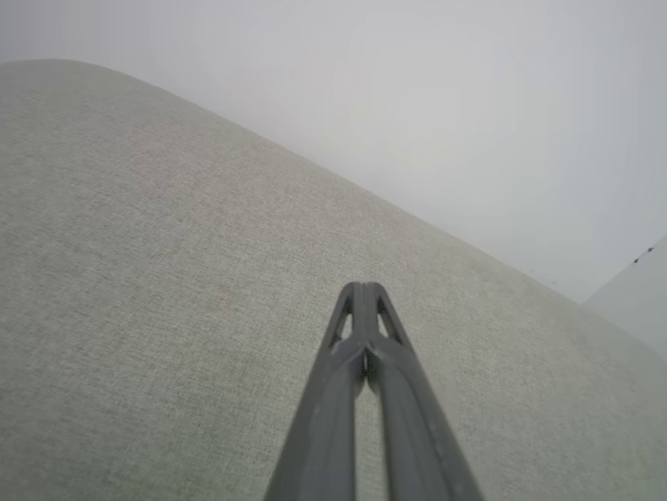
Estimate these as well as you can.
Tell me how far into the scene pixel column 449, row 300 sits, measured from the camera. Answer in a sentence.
The camera is separated from pixel column 449, row 300 by 333 mm.

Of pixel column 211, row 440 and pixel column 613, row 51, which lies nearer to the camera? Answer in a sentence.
Weighing pixel column 211, row 440 against pixel column 613, row 51 for camera distance, the nearer is pixel column 211, row 440.

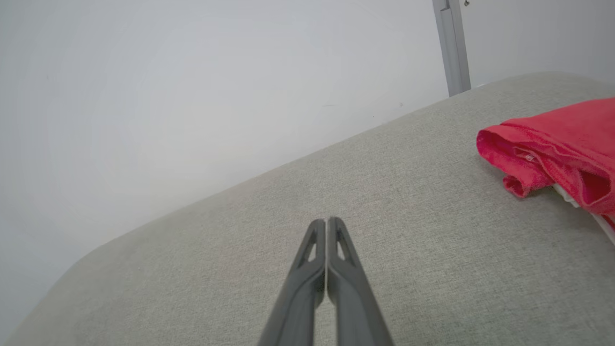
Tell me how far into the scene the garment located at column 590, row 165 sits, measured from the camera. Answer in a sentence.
The camera is separated from the garment located at column 590, row 165 by 146 mm.

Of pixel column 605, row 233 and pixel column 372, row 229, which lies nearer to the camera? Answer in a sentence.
Weighing pixel column 605, row 233 against pixel column 372, row 229 for camera distance, the nearer is pixel column 605, row 233.

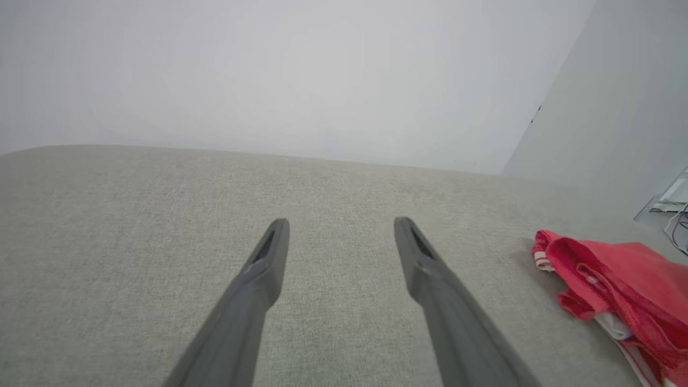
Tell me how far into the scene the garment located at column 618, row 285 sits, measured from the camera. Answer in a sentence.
The camera is separated from the garment located at column 618, row 285 by 222 mm.

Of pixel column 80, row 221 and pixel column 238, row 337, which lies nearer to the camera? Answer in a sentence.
Weighing pixel column 80, row 221 against pixel column 238, row 337 for camera distance, the nearer is pixel column 238, row 337.

